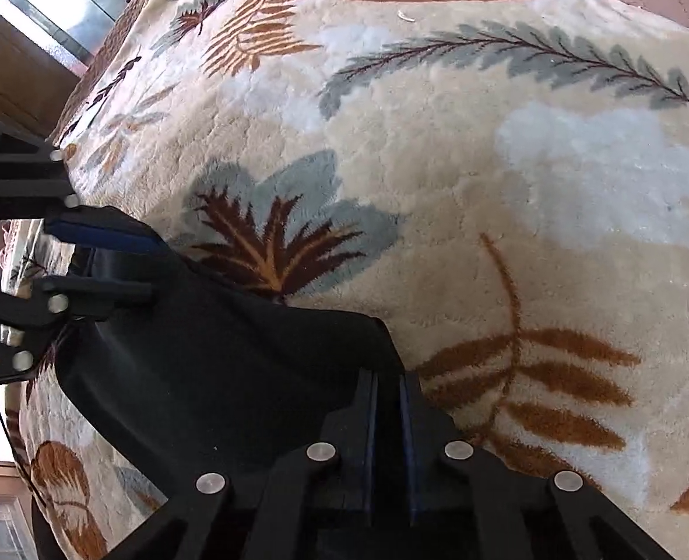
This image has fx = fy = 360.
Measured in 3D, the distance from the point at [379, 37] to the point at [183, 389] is 10 inches.
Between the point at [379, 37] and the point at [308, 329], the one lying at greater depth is the point at [379, 37].
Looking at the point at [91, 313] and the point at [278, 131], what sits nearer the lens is the point at [91, 313].
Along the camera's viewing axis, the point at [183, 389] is 6 inches out.
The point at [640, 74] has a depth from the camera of 5 inches.
